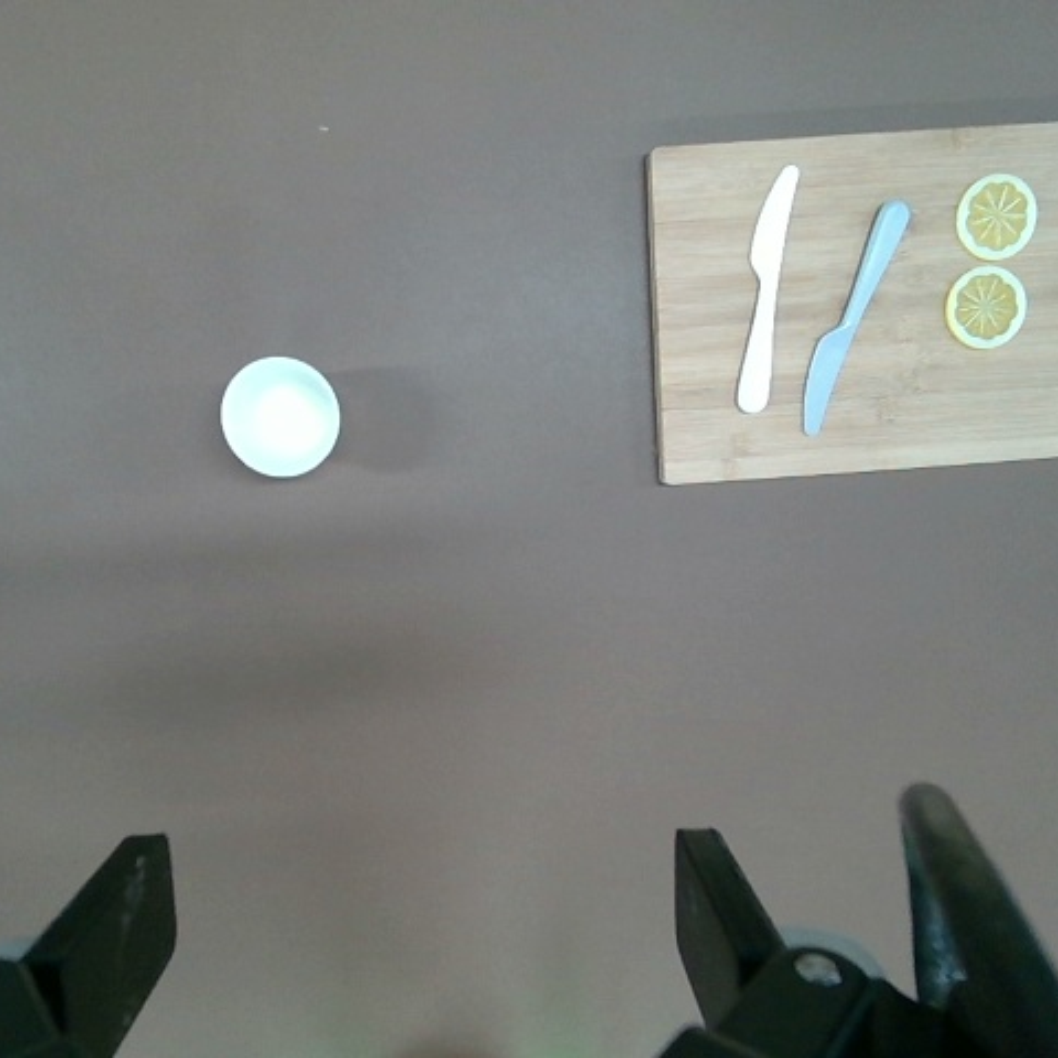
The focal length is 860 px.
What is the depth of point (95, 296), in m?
0.616
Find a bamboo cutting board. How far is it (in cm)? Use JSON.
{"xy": [918, 402], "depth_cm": 62.9}
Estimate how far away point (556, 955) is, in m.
0.697
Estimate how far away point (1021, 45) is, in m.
0.604
